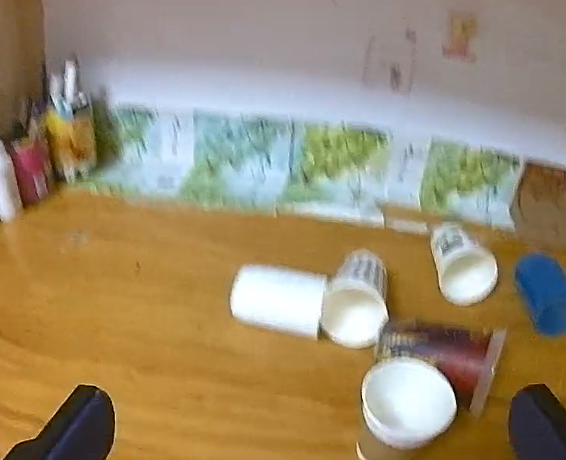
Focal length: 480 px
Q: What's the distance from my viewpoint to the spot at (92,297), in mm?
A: Around 506 mm
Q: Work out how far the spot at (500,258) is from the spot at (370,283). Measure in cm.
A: Around 27.1 cm
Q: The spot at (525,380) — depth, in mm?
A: Around 439 mm
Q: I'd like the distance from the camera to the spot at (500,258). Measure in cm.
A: Around 61.6 cm
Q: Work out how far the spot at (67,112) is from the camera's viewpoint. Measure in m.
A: Around 0.640 m
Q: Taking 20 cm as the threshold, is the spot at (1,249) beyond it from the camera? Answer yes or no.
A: Yes
